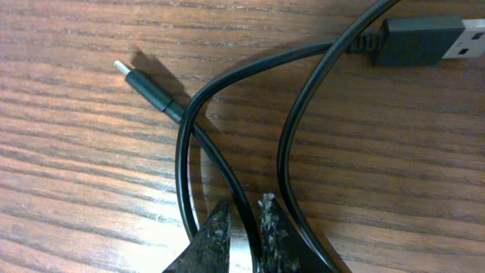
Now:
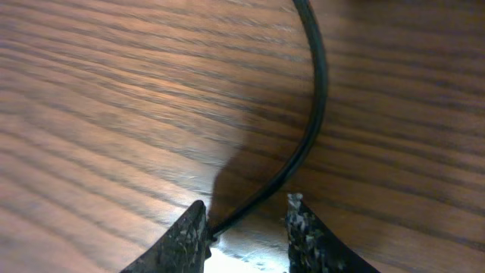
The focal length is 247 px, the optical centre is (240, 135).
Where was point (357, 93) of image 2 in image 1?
[71, 128]
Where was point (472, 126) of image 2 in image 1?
[158, 151]
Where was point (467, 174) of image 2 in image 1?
[160, 191]
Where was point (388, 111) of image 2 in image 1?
[96, 143]
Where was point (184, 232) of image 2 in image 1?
on the gripper
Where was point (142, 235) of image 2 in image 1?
out of view
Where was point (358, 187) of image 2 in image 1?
[85, 210]
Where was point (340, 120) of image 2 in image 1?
[62, 152]
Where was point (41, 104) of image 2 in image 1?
out of view
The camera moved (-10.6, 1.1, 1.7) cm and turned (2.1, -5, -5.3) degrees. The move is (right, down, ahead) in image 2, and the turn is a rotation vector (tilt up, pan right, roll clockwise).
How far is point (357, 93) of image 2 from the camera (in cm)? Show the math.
Same point in image 1: (71, 128)
Lens distortion: small
Without the rotation = (71, 128) rotated by (-2.1, 5, 5.3) degrees = (102, 123)
Parallax in x = 102 - 357 = -255 px
Pixels from centre = 102 - 240 = -138 px
Depth = (focal length * move right - pixels from centre * move ahead) / parallax = (247 * (-10.6) - (-138) * 1.7) / (-255) = (-2618.2 - (-234.6)) / (-255) = -2383.6 / (-255) = 9.3 cm
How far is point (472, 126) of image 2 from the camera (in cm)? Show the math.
Same point in image 1: (158, 151)
Lens distortion: small
Without the rotation = (158, 151) rotated by (-2.1, 5, 5.3) degrees = (180, 153)
Parallax in x = 180 - 472 = -292 px
Pixels from centre = 180 - 240 = -60 px
Depth = (focal length * move right - pixels from centre * move ahead) / parallax = (247 * (-10.6) - (-60) * 1.7) / (-292) = (-2618.2 - (-102)) / (-292) = -2516.2 / (-292) = 8.6 cm
